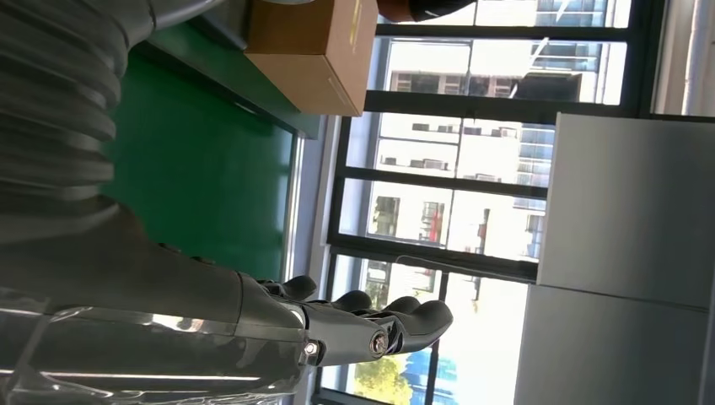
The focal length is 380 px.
Q1. Of the box seen at (316, 46) and the spot at pixel (516, 61), is the latter farther from the camera?
A1. yes

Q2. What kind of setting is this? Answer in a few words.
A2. Indoors, beside large windows

Q3. Could you tell me how far apart the box seen at (316, 46) and the spot at pixel (516, 61) really are?
A3. roughly 2.68 m

Q4. depth from camera for the spot at pixel (681, 29)
A4. roughly 2.31 m

Q5. How much extra depth does the spot at pixel (537, 174) have over the spot at pixel (690, 271)?
A5. roughly 0.51 m

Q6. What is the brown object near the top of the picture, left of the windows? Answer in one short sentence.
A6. It is a cardboard box.

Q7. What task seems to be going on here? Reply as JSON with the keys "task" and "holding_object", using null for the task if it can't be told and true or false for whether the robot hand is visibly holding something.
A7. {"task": null, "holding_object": false}

